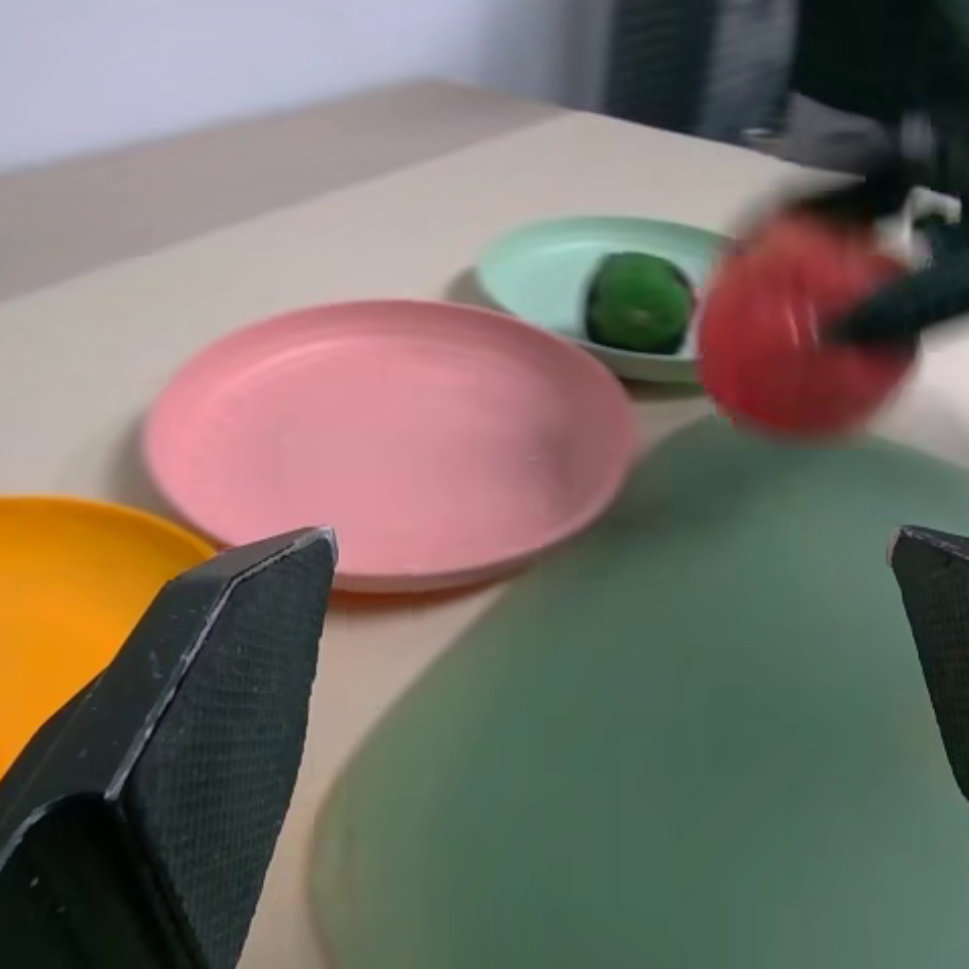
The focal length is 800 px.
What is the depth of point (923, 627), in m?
0.095
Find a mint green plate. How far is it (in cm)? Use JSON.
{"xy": [552, 280], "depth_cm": 48.0}
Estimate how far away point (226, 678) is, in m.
0.070
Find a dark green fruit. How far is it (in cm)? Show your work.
Location: (639, 301)
Opposite edges: (631, 352), (648, 254)
Size in the image = √((648 − 631)² + (352 − 254)²) = 99 px
Real size ≈ 4.7 cm
Distance = focal length × real size ÷ size in the image = 800 × 4.7 ÷ 99 = 38.0 cm
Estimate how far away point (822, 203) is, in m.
0.283
